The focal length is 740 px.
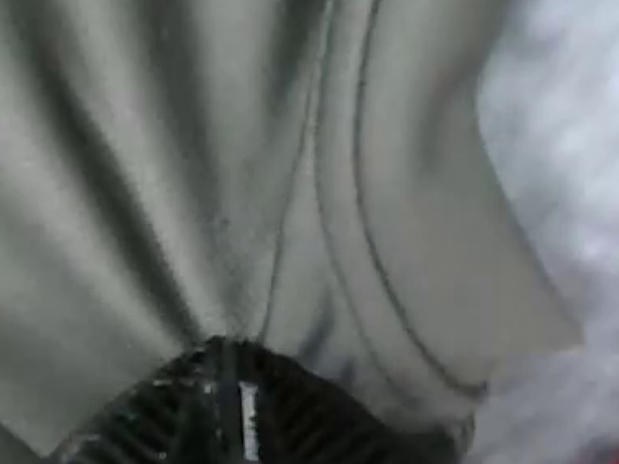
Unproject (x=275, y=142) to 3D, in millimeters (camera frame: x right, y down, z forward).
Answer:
(-5, -12, 104)

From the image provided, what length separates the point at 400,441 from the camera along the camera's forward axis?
103mm

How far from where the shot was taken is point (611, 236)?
103 mm

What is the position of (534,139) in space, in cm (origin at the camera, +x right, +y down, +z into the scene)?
(2.9, -1.2, 9.8)

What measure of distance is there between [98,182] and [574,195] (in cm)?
6.7

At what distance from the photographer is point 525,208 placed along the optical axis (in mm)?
102

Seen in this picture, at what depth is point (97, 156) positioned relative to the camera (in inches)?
4.27

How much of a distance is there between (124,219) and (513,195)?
0.057 m

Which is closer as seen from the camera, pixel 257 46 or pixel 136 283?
pixel 257 46

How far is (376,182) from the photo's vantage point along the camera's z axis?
0.099 meters

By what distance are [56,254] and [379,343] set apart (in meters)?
0.052

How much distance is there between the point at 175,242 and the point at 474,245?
0.145ft

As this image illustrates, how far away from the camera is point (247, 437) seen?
0.121 metres

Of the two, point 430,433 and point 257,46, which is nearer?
point 257,46

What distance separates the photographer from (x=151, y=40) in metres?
0.098

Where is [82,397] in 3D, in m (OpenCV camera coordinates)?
(-0.040, 0.029, 0.129)

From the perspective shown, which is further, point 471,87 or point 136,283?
point 136,283

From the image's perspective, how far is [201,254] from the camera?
0.373 ft

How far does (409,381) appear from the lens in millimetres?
114

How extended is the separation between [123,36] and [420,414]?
0.072m

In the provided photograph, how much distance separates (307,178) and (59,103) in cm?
3.7
